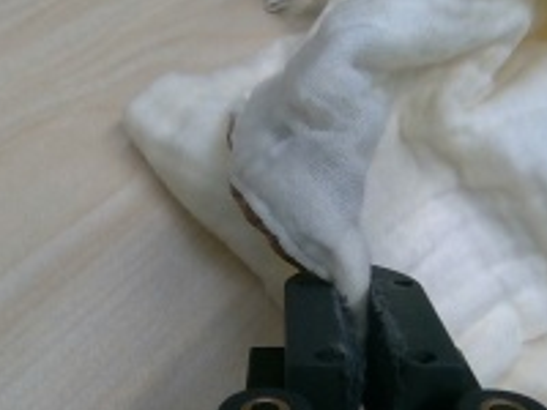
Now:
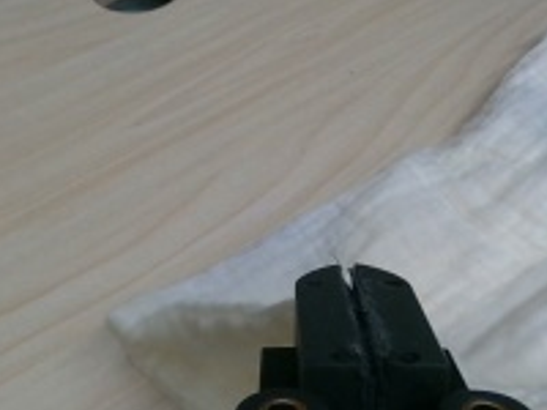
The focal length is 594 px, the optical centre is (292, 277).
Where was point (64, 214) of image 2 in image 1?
out of view
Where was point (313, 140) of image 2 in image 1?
out of view
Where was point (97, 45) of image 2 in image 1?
out of view
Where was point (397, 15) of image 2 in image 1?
out of view
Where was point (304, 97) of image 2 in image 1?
out of view
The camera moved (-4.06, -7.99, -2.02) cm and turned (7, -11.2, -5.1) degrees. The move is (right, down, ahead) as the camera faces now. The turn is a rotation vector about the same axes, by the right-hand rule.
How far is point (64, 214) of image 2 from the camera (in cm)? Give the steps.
Same point in image 1: out of view, so can't triangulate
Depth by eye ~ 23.3 cm
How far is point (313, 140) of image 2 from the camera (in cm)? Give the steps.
Same point in image 1: out of view, so can't triangulate
Depth by eye ~ 26.1 cm
